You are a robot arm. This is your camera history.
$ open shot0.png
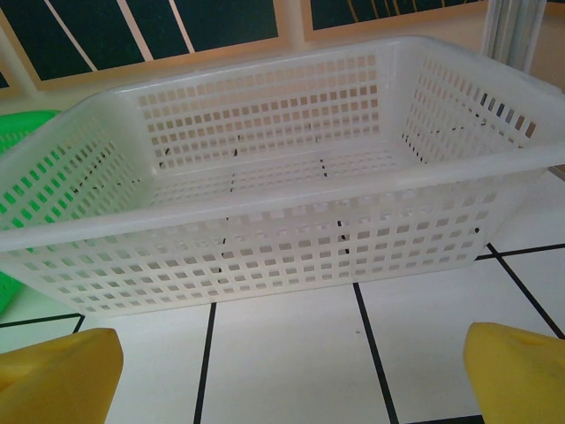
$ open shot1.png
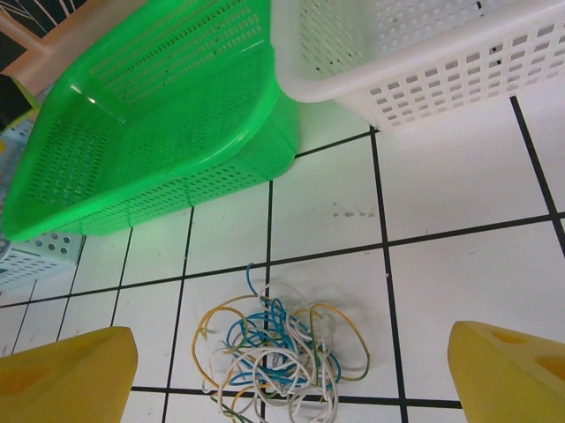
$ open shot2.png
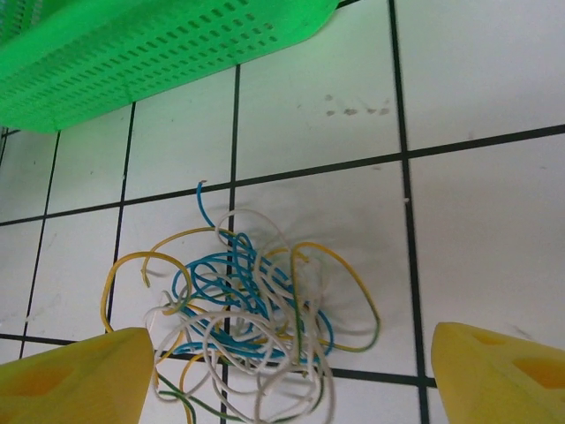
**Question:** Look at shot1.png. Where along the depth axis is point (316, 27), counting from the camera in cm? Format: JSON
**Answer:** {"answer_cm": 25.3}

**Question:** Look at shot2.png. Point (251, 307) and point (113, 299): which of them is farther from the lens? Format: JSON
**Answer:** {"answer": "point (113, 299)"}

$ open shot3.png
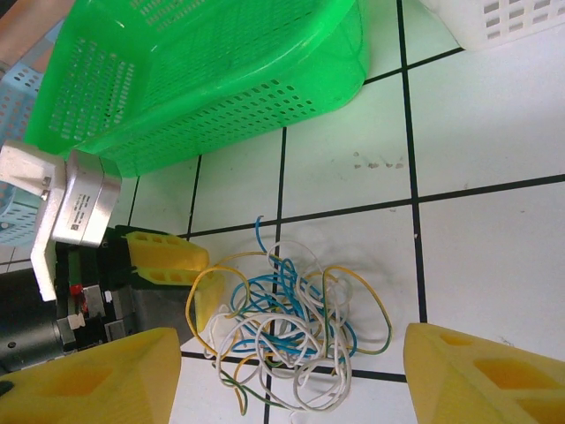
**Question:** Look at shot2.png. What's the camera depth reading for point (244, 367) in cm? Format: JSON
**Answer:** {"answer_cm": 17.4}

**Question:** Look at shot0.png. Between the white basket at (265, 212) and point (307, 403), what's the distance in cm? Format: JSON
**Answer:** {"answer_cm": 10.3}

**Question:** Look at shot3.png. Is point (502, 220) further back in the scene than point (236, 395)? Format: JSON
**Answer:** {"answer": false}

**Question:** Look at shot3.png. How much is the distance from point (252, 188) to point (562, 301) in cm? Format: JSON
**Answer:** {"answer_cm": 21.2}

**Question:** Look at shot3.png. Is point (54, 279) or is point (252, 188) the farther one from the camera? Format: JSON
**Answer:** {"answer": "point (252, 188)"}

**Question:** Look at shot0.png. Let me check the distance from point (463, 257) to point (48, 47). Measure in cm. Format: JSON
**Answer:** {"answer_cm": 50.2}

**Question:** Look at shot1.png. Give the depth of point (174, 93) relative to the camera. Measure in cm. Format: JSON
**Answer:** {"answer_cm": 47.8}

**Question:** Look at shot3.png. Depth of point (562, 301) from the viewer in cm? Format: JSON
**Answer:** {"answer_cm": 15.8}

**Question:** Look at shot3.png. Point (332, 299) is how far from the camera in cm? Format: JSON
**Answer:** {"answer_cm": 21.9}

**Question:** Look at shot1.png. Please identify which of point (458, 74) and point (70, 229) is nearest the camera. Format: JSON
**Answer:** {"answer": "point (458, 74)"}

